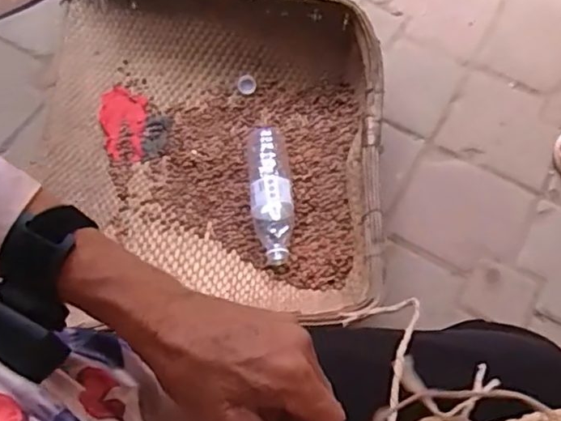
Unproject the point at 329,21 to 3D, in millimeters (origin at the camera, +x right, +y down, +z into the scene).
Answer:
(82, -320, 1058)

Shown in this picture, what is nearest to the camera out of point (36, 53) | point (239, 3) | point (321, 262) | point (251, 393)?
point (251, 393)

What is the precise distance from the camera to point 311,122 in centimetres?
108.5

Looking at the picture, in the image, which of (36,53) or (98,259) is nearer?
(98,259)

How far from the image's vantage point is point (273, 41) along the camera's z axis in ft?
3.586

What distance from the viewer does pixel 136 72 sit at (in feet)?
3.649

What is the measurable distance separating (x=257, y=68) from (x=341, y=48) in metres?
0.156

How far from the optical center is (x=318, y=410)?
0.350 meters

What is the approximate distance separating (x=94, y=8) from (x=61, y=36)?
83 millimetres

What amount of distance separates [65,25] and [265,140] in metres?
0.456

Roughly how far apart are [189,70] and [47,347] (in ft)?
2.758

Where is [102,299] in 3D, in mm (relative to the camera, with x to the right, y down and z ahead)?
(-96, 48, 337)

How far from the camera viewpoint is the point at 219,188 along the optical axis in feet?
3.348

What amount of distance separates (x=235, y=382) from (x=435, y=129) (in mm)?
875

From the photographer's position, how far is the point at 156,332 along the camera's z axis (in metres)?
0.335

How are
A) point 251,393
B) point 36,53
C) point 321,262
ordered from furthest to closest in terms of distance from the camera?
point 36,53 > point 321,262 > point 251,393

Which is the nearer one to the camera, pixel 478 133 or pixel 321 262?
pixel 321 262

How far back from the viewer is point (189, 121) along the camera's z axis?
3.527ft

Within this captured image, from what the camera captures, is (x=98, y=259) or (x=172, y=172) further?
(x=172, y=172)

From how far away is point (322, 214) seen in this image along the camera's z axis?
1.003 metres

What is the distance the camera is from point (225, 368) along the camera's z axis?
33.5cm

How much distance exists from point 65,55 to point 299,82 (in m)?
0.429

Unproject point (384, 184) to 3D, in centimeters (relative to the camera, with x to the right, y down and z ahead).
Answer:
(17.5, -4.4, 105.7)
